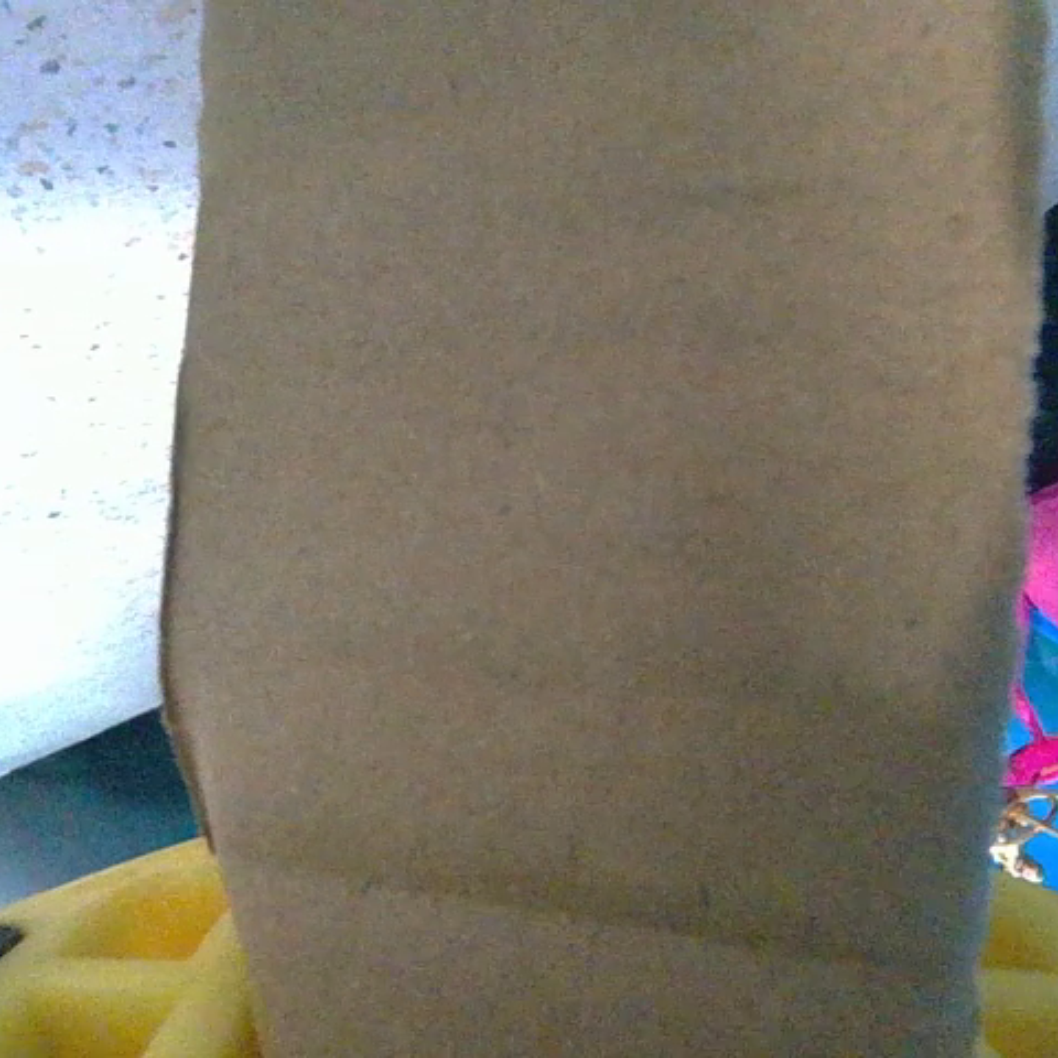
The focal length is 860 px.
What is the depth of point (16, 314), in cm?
14.8
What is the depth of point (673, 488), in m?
0.054
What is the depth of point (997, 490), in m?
0.051
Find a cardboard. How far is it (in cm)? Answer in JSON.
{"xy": [605, 430], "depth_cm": 5.5}
